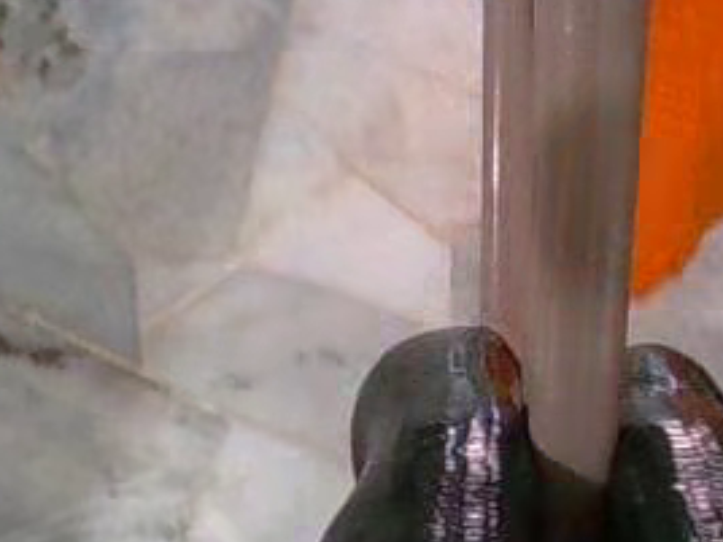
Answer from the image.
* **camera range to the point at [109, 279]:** 862 mm
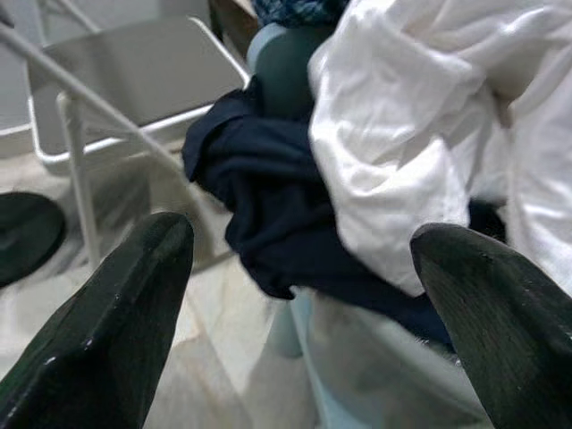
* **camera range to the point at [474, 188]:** 228 mm
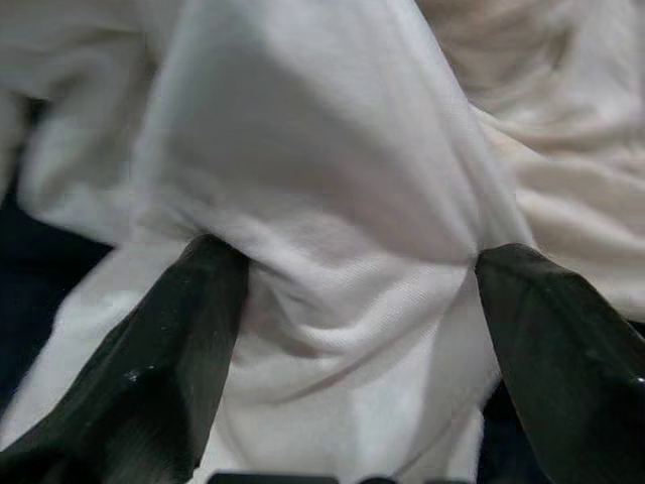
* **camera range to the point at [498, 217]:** 94 mm
